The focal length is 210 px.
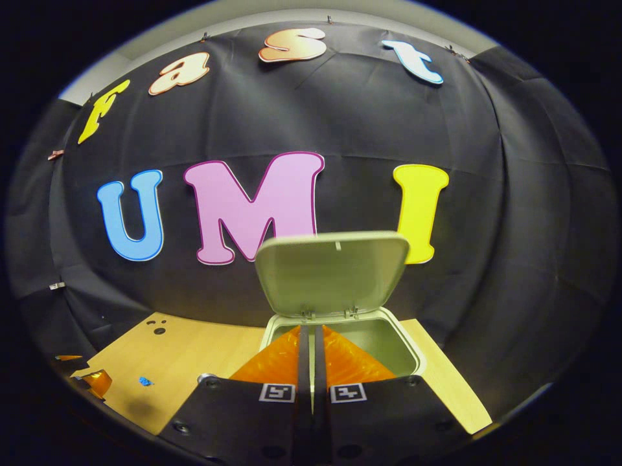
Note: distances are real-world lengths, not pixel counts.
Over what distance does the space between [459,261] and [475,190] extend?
25.4cm

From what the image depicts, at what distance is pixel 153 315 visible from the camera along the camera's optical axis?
0.672m

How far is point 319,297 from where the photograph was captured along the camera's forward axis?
0.931 feet

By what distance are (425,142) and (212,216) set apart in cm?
58.2

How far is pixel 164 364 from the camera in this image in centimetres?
39.1

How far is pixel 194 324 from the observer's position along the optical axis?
66.5cm

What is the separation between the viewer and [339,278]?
0.256 metres

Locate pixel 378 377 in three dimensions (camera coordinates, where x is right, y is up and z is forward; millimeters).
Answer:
(34, -82, 76)

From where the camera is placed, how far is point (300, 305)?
0.968 ft

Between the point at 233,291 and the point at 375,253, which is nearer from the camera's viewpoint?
the point at 375,253

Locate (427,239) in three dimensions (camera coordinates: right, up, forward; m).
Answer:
(0.317, -0.018, 0.503)

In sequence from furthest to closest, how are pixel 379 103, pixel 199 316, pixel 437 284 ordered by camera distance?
pixel 199 316
pixel 437 284
pixel 379 103

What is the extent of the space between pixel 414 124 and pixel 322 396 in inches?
23.19

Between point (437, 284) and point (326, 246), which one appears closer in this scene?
point (326, 246)

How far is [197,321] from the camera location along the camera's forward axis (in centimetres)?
68.7

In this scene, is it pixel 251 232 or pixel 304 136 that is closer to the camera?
pixel 304 136

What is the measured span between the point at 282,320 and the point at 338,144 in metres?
0.427

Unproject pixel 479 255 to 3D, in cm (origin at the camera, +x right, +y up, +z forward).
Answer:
(56.3, -8.0, 51.9)

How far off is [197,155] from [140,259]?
16.58 inches

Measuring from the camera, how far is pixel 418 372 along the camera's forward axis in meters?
0.158

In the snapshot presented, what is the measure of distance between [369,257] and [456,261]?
490mm

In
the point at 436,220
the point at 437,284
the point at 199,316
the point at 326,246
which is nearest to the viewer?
the point at 326,246

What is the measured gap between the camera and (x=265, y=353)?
0.103 meters
